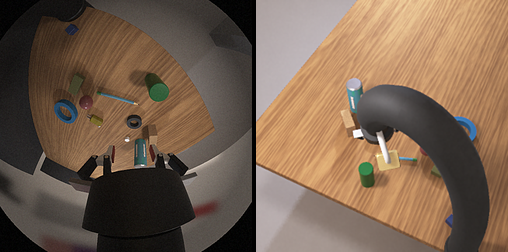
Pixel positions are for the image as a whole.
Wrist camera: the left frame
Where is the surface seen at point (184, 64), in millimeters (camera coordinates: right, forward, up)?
(666, 748, 686)

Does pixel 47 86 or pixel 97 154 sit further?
pixel 97 154

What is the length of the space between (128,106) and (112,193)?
28.7cm

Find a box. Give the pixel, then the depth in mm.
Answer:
(152, 134), 322 mm

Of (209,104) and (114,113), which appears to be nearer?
(114,113)

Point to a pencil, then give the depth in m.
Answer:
[116, 97], 0.276 m

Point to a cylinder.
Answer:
(156, 87)

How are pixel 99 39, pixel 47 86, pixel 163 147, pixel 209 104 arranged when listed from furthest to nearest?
pixel 209 104 → pixel 163 147 → pixel 47 86 → pixel 99 39

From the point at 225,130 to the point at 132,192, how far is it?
2873mm

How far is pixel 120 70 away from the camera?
22.3 cm

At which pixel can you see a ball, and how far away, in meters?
[86,102], 0.256 meters

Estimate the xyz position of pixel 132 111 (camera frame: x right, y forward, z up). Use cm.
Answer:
(2.5, 32.2, 5.0)

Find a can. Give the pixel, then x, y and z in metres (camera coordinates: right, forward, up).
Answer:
[140, 154], at (0.058, 0.364, -0.115)

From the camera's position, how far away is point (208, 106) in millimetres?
1066

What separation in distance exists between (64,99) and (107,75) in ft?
0.656

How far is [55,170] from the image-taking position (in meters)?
0.967

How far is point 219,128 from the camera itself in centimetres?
137.4

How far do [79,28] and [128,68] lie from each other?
193 millimetres

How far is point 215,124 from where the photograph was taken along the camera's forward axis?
1.301 m

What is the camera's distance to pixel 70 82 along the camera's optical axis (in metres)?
0.247

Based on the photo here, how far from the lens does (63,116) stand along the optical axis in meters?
0.346

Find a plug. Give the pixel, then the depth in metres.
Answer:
(95,119), 0.332 metres

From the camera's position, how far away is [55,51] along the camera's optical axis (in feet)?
0.536
